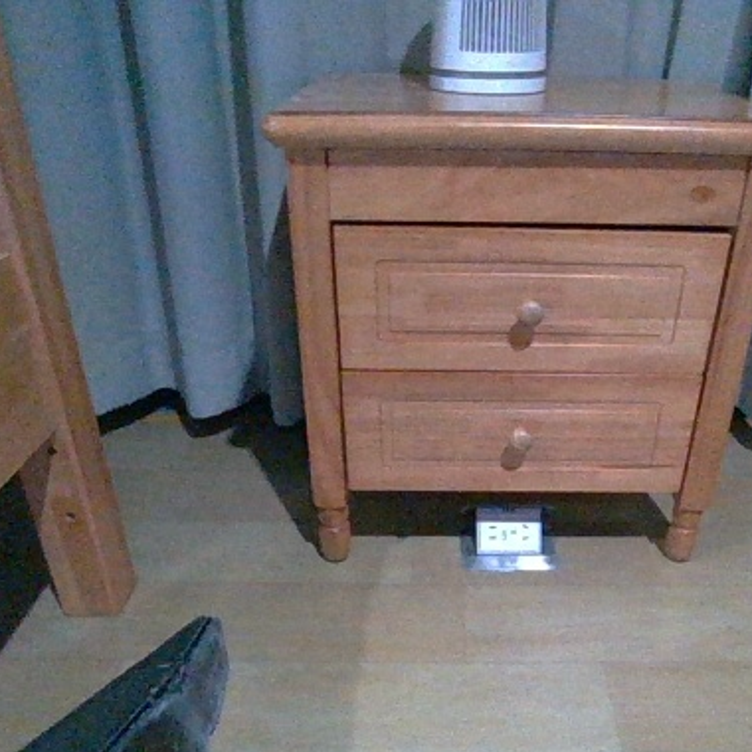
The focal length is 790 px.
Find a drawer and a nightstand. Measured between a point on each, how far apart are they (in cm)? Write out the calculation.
Drawer: pixel (434, 297), depth ≈ 76.2 cm
Nightstand: pixel (531, 272), depth ≈ 75.3 cm
Difference across the image ≈ 9.6 cm
Depth difference = 76.2 − 75.3 = 0.9 cm
Total distance = √(difference across the image² + depth difference²) = √(9.6² + 0.9²) = 9.6 cm
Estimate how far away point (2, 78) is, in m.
0.588
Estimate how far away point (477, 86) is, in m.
0.754
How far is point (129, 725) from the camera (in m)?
0.078
